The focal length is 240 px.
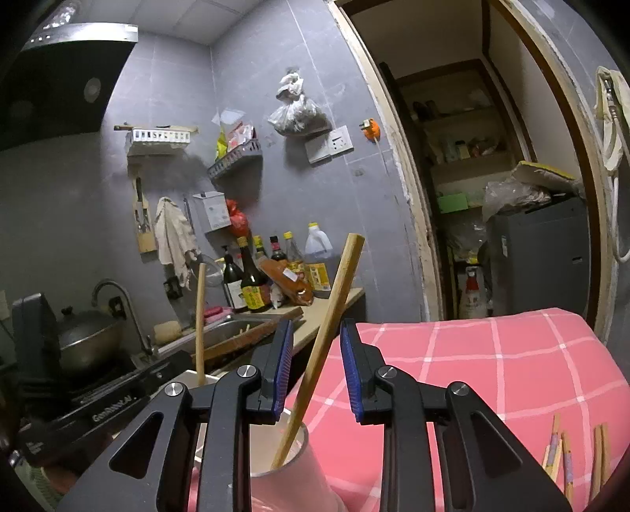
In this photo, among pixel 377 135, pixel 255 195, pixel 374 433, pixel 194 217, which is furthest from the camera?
pixel 255 195

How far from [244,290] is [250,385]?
0.776 metres

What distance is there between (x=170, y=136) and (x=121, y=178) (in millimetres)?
244

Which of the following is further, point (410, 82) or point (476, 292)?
point (410, 82)

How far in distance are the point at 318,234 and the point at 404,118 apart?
111.3 cm

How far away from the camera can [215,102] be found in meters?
1.008

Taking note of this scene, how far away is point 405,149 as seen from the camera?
2.125 ft

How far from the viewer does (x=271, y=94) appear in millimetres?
825

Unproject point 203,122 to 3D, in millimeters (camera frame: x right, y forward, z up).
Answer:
(-532, 945, 684)

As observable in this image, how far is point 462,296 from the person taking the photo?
148.0cm

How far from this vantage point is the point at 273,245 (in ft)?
3.029

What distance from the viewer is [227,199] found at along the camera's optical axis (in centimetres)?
104.6

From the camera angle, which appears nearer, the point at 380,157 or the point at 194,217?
the point at 380,157

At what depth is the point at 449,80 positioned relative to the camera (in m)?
1.342

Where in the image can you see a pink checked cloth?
(512,355)

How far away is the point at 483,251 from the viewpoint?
1.335 meters

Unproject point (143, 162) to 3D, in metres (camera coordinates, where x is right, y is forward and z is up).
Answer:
(-0.655, 0.708, 0.389)

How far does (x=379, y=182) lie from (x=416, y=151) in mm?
859
